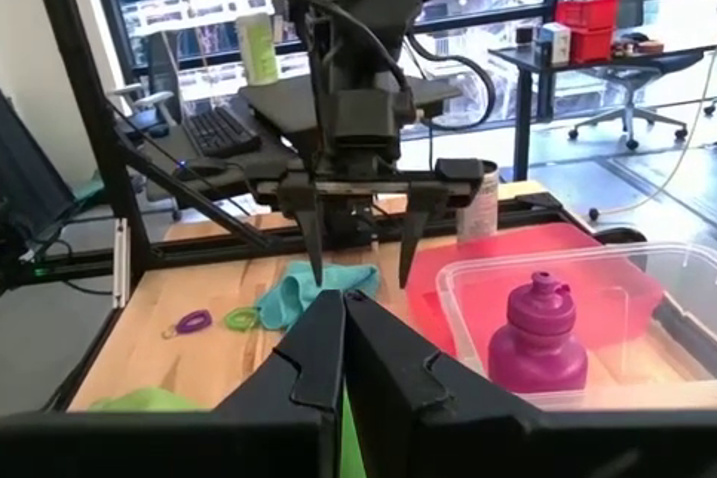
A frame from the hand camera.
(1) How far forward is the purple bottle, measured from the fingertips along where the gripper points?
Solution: 19.1 centimeters
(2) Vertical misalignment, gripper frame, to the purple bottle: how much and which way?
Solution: down 15.3 centimeters
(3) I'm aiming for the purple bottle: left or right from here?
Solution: right
